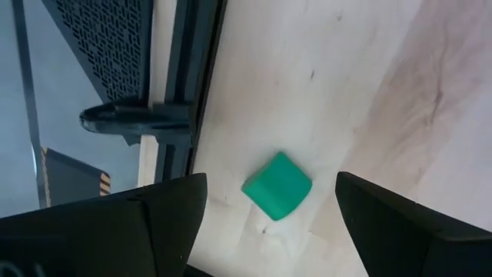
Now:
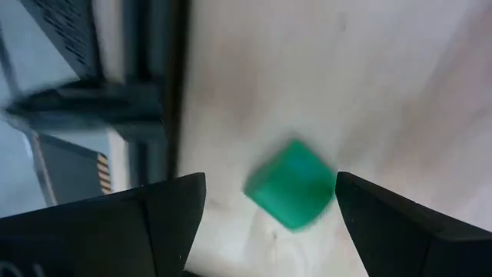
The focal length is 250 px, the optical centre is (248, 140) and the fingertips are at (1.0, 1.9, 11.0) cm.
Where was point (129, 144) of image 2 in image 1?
[161, 147]
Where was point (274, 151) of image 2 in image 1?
[265, 160]
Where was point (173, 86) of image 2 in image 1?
[197, 108]
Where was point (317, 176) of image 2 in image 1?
[295, 178]
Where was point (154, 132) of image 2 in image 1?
[183, 139]
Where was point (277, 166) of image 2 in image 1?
[267, 169]
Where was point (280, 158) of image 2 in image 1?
[269, 164]
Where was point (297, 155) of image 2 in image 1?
[282, 163]
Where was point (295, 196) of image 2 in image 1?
[279, 191]
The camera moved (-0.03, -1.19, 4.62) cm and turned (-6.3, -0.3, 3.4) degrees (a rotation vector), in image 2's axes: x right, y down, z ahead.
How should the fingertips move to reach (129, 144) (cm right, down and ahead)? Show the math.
Same point in image 1: (161, 147)
Lens distortion: small
With the camera's turn undone = (161, 147) rotated by (6.3, 0.3, -3.4) degrees = (162, 125)
Parallax in x = 162 - 129 = 33 px
Pixels from centre = 162 - 248 = -86 px
Depth = (focal length * move right - pixels from centre * move ahead) / parallax = (250 * (-0.03) - (-86) * 4.62) / 33 = (-7.5 - (-397.32)) / 33 = 389.82 / 33 = 11.8 cm
Right of the camera = (x - centre x) * depth / focal length = (129 - 248) * 11.8 / 250 = -5.6 cm
Down from the camera = (y - centre y) * depth / focal length = (144 - 140) * 11.8 / 250 = 0.2 cm
From the fingertips = (right, down, depth) - fingertips = (-5.6, 0.2, 11.8) - (1.0, 1.9, 11.0) = (-6.6, -1.7, 0.8) cm
Would closing now pinch that exact spot? no
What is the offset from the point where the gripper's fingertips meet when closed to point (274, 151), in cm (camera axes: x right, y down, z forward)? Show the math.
Same point in image 1: (265, 160)
Lens distortion: small
With the camera's turn undone = (265, 160) rotated by (6.3, 0.3, -3.4) degrees = (267, 131)
Parallax in y = 131 - 151 = -20 px
Pixels from centre = 131 - 140 = -9 px
Depth = (focal length * move down - pixels from centre * move ahead) / parallax = (250 * (-1.19) - (-9) * 4.62) / (-20) = (-297.5 - (-41.58)) / (-20) = -255.92 / (-20) = 12.8 cm
Right of the camera = (x - centre x) * depth / focal length = (274 - 248) * 12.8 / 250 = 1.3 cm
Down from the camera = (y - centre y) * depth / focal length = (151 - 140) * 12.8 / 250 = 0.6 cm
From the fingertips = (right, down, depth) - fingertips = (1.3, 0.6, 12.8) - (1.0, 1.9, 11.0) = (0.3, -1.3, 1.8) cm
Would closing now pinch that exact spot? no
